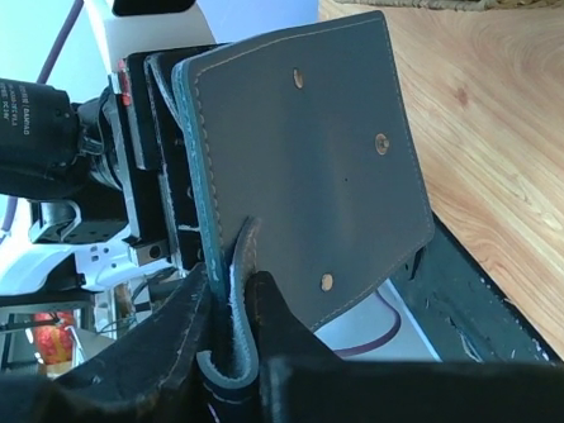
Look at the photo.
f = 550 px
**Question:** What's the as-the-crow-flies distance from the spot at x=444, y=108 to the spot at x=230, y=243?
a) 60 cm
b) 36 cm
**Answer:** b) 36 cm

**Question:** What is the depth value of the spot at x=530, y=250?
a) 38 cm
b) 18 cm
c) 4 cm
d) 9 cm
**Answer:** a) 38 cm

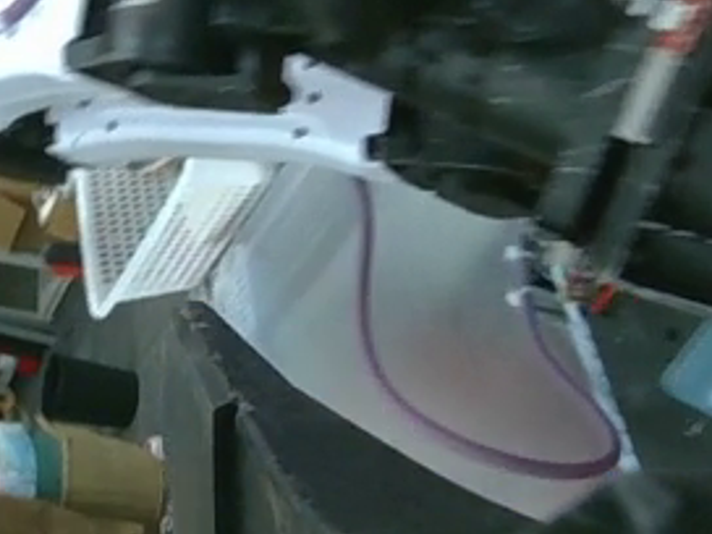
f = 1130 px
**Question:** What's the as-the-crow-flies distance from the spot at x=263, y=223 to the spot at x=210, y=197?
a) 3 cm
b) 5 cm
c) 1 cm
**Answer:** b) 5 cm

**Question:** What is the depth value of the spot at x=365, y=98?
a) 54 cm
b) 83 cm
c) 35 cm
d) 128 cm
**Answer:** a) 54 cm

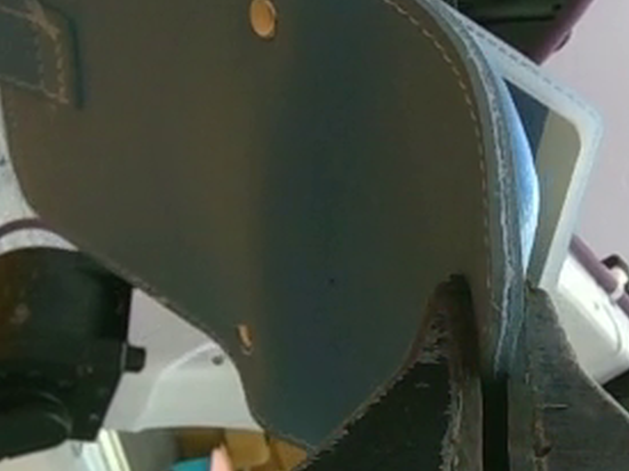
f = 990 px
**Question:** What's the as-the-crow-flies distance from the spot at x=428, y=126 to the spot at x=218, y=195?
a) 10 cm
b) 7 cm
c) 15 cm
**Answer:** b) 7 cm

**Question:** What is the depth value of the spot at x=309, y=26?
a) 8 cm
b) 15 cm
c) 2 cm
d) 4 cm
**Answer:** b) 15 cm

